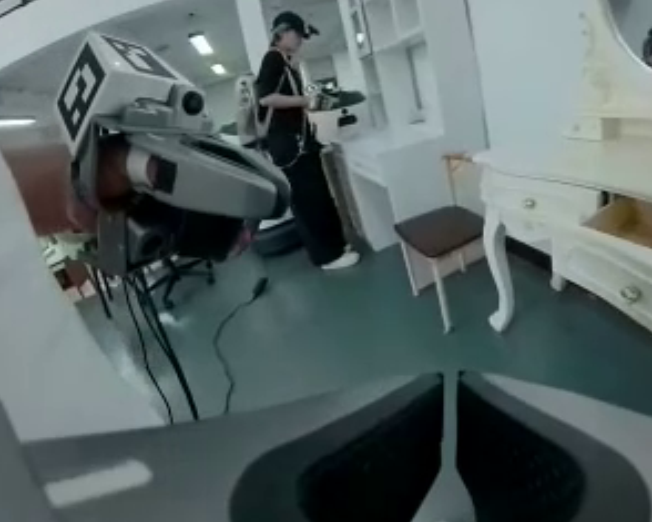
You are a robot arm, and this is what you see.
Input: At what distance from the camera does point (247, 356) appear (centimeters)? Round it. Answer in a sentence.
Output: Point (247, 356) sits 177 centimeters from the camera.
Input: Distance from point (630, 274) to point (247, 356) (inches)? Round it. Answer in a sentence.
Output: Measured in 3D, the distance from point (247, 356) to point (630, 274) is 67 inches.
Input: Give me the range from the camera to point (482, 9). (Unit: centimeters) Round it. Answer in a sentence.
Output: The range from the camera to point (482, 9) is 113 centimeters.
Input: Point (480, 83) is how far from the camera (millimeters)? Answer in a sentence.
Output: The estimated depth of point (480, 83) from the camera is 1371 millimeters.
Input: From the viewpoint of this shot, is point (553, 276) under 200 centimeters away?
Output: yes
